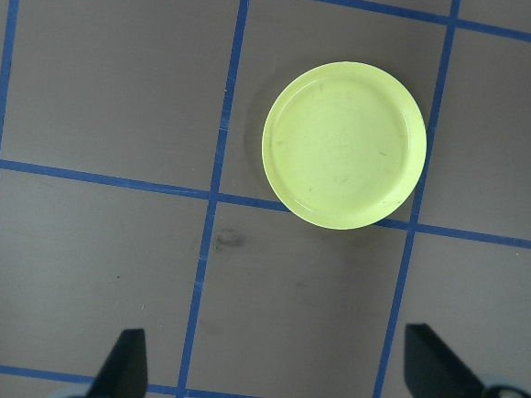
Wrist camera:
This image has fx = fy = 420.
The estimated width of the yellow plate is 18.4 centimetres.
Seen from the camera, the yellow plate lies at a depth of 48.0 centimetres.
